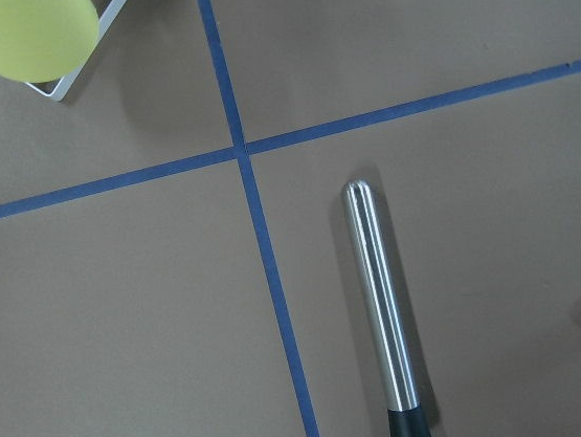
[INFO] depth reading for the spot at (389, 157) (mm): 379
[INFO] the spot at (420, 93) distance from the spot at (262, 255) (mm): 177
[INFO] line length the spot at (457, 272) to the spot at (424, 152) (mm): 98
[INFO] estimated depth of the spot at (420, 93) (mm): 380
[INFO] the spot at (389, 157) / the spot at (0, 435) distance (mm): 372
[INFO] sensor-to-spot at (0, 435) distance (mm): 379
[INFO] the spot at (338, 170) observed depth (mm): 380
